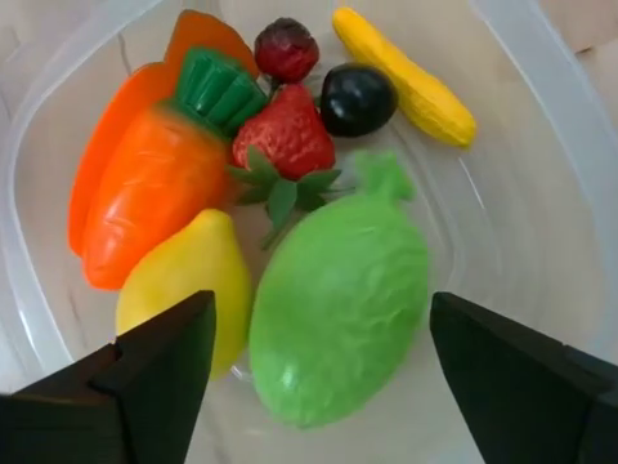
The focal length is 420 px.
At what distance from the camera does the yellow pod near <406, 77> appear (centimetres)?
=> Approx. 16.7 cm.
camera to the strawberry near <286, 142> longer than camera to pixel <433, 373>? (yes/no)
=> No.
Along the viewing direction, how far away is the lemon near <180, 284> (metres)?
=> Approx. 0.140 m.
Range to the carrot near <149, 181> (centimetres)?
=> Approx. 14.9 cm.
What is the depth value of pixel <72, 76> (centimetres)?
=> Approx. 22.3 cm.
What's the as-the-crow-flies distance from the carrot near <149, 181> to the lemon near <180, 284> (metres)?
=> Approx. 0.040 m.
